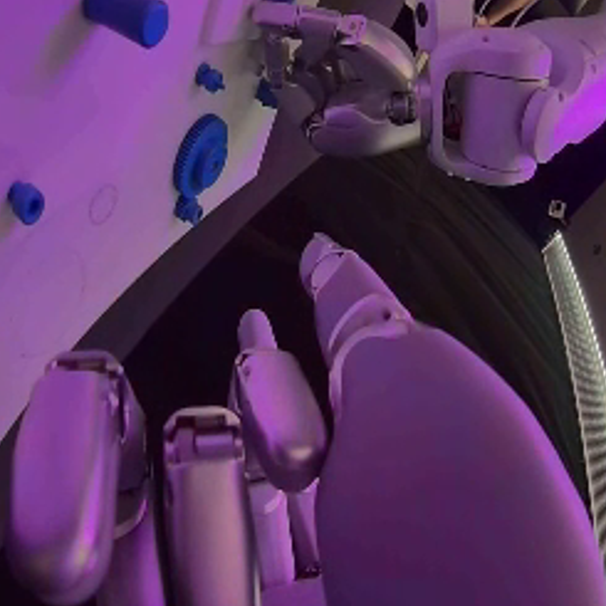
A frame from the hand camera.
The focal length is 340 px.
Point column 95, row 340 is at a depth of 10.7in.
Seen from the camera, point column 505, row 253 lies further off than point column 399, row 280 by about 30.5in.
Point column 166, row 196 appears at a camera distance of 10.7in.
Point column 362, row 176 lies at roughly 54.0in from the camera.
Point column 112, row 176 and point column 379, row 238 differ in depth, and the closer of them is point column 112, row 176.
